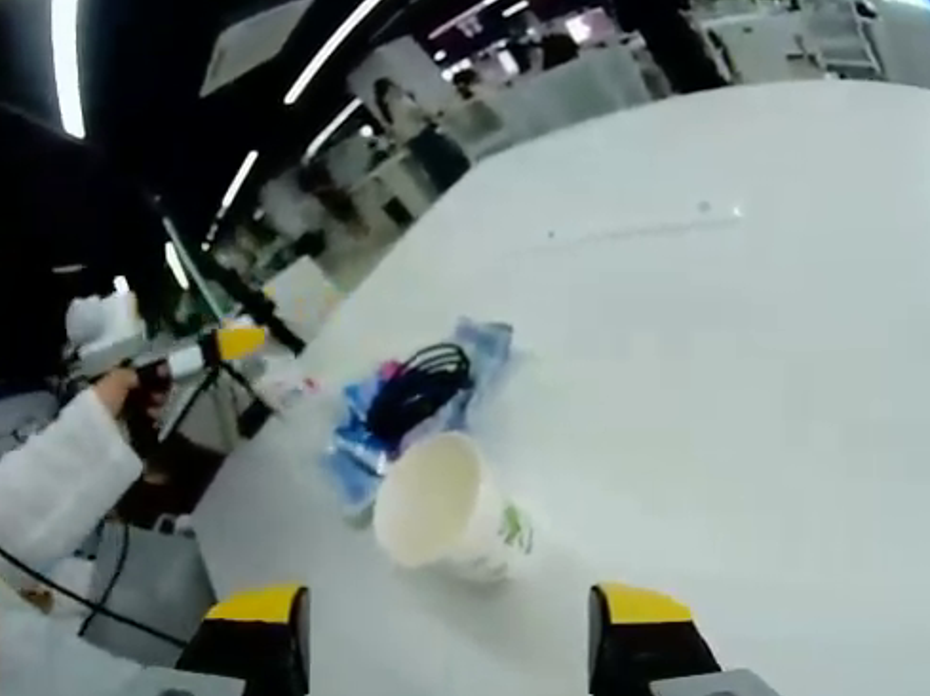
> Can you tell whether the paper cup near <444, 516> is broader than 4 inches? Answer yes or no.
No
